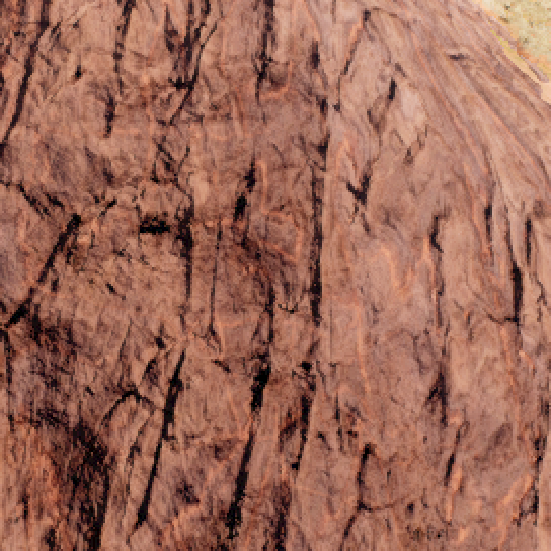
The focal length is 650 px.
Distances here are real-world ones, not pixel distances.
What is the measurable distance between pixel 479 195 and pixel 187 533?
7.92ft

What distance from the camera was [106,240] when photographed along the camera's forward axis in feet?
10.4

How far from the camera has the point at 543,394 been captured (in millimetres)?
3862

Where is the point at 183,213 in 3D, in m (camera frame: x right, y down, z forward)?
(-0.48, -0.32, 3.29)

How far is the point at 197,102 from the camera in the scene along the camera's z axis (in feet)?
11.0

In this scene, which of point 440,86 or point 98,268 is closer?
point 98,268

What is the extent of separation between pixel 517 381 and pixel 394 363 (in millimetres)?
707

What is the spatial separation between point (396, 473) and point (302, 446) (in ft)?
1.53

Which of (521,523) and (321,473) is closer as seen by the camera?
(321,473)

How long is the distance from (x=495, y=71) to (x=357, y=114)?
2028 millimetres

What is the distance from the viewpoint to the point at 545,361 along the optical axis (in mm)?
3920

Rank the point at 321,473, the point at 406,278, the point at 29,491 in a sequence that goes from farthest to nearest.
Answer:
the point at 406,278, the point at 321,473, the point at 29,491

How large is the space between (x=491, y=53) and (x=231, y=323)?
11.5ft

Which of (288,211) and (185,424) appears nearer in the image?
(185,424)

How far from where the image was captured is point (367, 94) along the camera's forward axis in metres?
3.75

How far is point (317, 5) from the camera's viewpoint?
3.67 meters

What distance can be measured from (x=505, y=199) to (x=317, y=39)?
1.48 metres

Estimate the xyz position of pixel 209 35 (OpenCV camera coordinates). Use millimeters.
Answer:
(-360, -1305, 3400)

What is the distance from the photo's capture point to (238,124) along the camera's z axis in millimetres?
3381

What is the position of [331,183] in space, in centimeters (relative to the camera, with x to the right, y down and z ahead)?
(27, -50, 356)

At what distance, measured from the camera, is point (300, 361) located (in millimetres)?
3388

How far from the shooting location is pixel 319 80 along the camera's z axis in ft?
11.7

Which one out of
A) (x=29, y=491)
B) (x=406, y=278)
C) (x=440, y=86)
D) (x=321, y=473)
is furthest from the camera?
(x=440, y=86)
